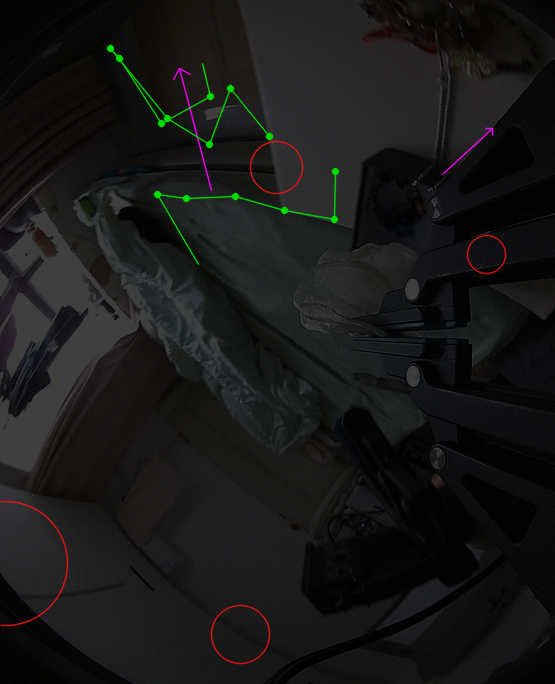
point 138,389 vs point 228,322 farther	point 138,389
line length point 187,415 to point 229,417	0.45 m
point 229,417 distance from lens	2.21 m
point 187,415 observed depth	2.29 m
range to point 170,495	1.77 m
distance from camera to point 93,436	1.57 m
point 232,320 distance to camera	0.74 m
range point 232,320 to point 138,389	1.68 m
